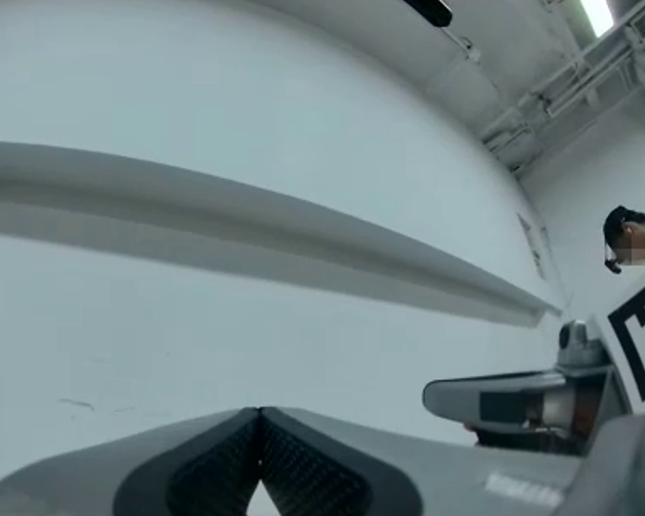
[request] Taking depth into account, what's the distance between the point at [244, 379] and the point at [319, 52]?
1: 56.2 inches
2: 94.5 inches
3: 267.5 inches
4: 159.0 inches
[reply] 1
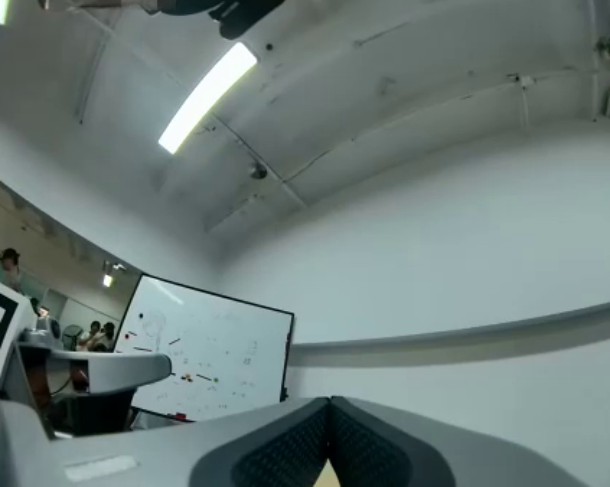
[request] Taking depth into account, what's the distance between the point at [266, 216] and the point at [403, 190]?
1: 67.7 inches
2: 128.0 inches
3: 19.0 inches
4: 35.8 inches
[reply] 1
